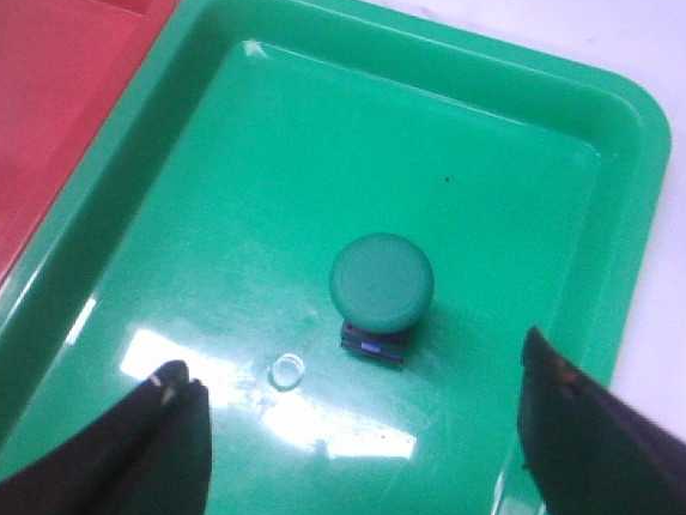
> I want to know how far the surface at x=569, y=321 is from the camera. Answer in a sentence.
The camera is separated from the surface at x=569, y=321 by 26.5 centimetres.
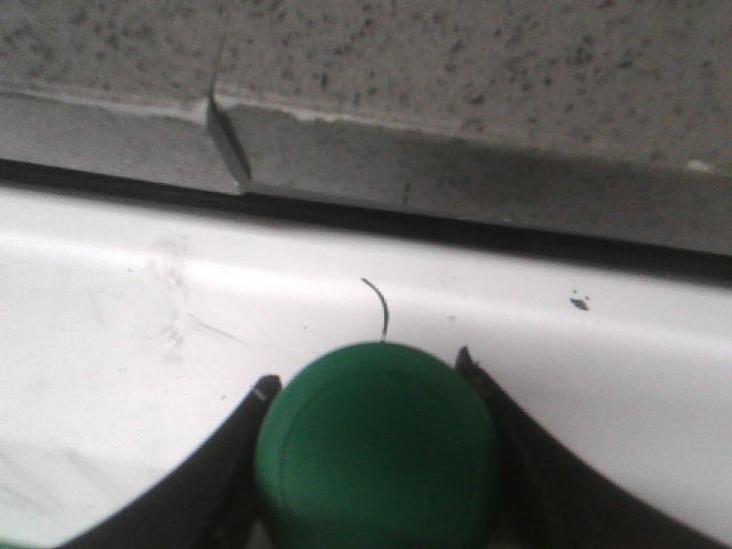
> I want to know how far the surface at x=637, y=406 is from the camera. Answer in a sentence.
The camera is separated from the surface at x=637, y=406 by 19.3 centimetres.
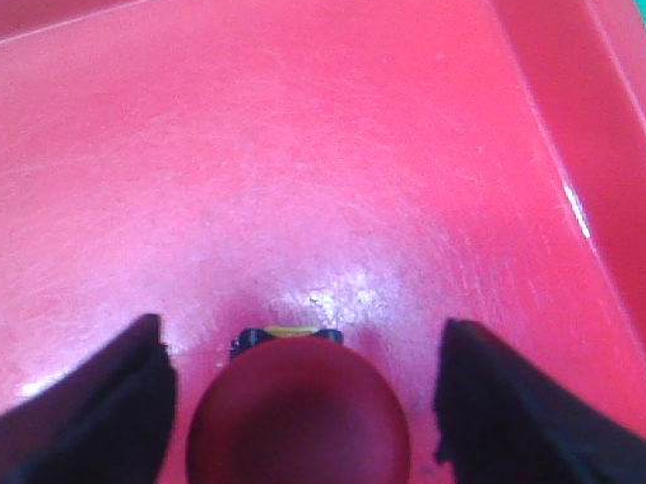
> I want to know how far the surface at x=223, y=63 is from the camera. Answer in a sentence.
The camera is separated from the surface at x=223, y=63 by 19.1 centimetres.
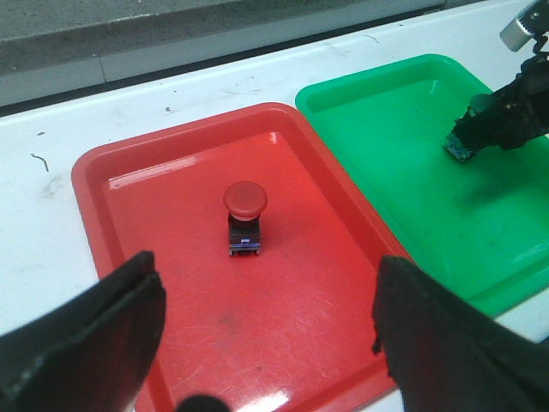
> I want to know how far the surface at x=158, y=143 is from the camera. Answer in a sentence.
The camera is separated from the surface at x=158, y=143 by 46.0 centimetres.
